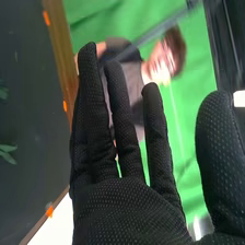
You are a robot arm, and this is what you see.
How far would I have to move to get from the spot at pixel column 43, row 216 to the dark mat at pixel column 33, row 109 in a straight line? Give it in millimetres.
117 mm
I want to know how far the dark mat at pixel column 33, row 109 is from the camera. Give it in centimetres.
24.5 cm
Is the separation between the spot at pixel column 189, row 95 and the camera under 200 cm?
yes
